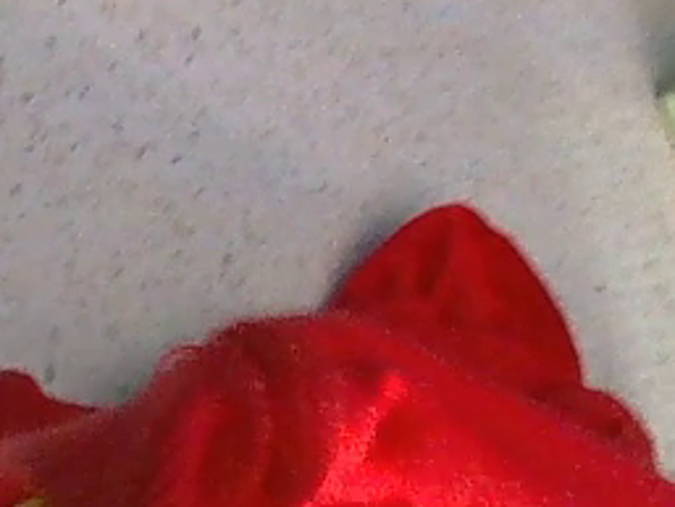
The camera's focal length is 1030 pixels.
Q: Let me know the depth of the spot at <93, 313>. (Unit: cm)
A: 30.9 cm, roughly.
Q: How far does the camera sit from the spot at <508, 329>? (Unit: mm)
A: It's about 450 mm away.
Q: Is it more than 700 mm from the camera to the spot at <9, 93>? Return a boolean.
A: False
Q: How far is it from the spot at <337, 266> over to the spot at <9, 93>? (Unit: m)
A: Roughly 0.151 m in a straight line.
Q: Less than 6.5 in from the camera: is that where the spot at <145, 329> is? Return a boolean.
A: False
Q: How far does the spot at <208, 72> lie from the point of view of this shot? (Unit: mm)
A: It's roughly 368 mm from the lens.
